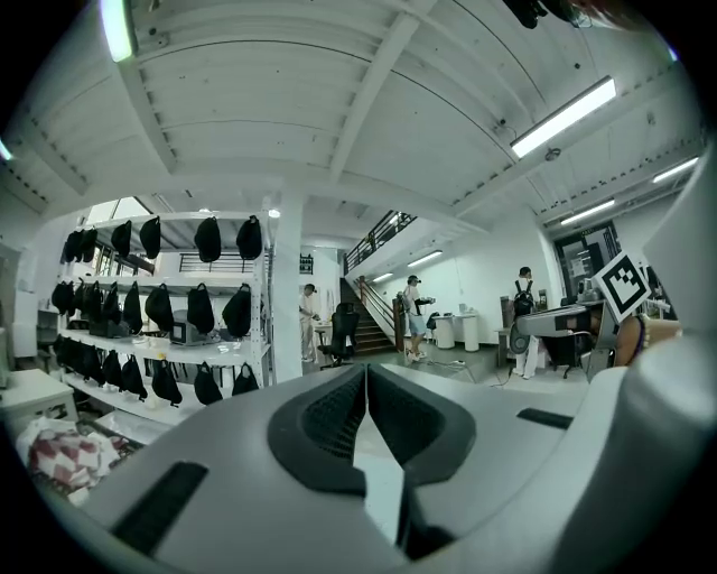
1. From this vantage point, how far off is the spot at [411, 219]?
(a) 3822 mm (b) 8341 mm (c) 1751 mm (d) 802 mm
(a) 3822 mm
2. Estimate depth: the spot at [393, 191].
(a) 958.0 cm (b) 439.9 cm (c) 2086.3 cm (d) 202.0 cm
(d) 202.0 cm
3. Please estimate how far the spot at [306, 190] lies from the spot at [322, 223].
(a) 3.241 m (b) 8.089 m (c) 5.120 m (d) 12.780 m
(c) 5.120 m
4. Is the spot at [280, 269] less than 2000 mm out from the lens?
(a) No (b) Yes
(b) Yes
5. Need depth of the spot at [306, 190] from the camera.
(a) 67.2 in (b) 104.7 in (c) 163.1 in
(a) 67.2 in
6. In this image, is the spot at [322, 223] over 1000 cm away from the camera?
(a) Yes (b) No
(b) No
